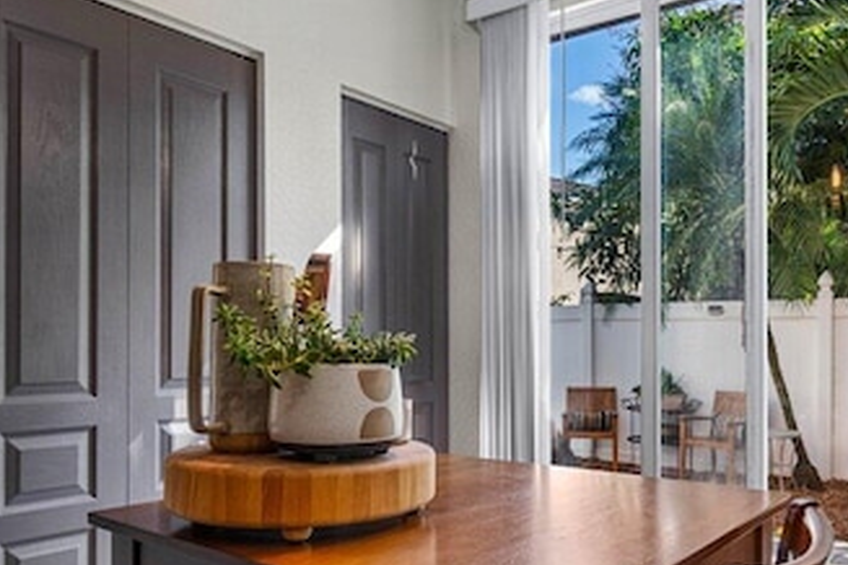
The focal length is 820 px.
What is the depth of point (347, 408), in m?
1.044
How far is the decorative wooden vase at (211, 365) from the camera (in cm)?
112.9
